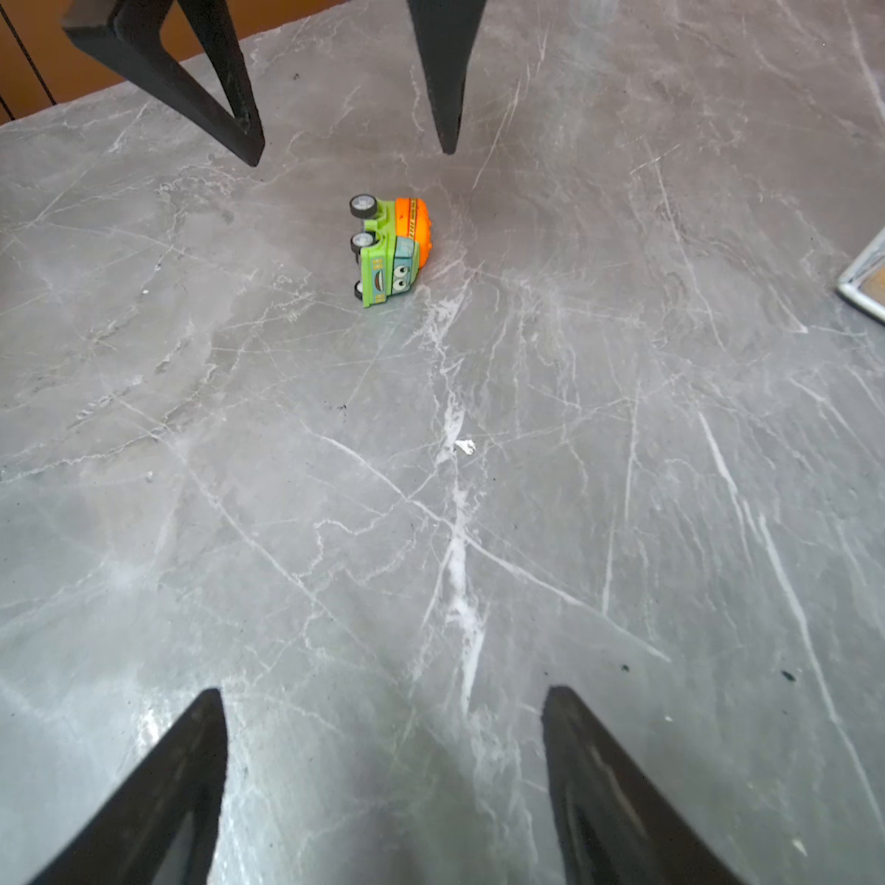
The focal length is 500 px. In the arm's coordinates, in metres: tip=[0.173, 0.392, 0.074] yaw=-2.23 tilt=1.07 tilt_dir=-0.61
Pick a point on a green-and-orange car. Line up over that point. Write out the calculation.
Green-and-orange car: at (389, 247)
Spot straight below the gripper: (398, 738)
Gap right in the picture ≈ 0.002 m
Gap up in the picture ≈ 0.174 m
Picture right, in the arm's axes = (cos(yaw), sin(yaw)) = (cos(-2.23), sin(-2.23)) = (-0.612, -0.790)
Picture up, in the arm's axes = (-sin(yaw), cos(yaw)) = (0.790, -0.612)
Move = gap right × picture right + gap up × picture up = 0.002 × (-0.612, -0.790) + 0.174 × (0.790, -0.612) = (0.136, -0.108) m
Target = tip + move = (0.173, 0.392) + (0.136, -0.108) = (0.309, 0.284) m
Distance to move = √(0.136² + (-0.108)²) = 0.174 m
Already lined up (within 0.02 m)? 0.174 ≥ 0.02, so no
